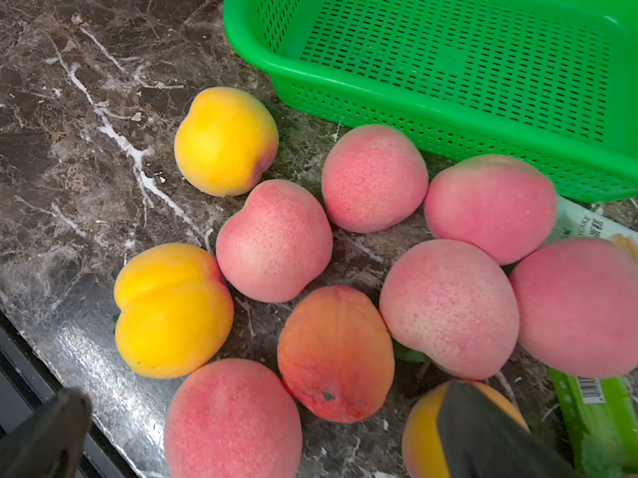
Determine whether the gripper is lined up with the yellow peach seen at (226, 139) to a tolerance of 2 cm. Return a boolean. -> False
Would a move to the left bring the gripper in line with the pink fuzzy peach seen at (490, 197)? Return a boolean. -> False
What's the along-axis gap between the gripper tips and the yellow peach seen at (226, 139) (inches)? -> Around 7.7 in forward.
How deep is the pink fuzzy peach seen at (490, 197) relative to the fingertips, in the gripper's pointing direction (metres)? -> It's 0.148 m.
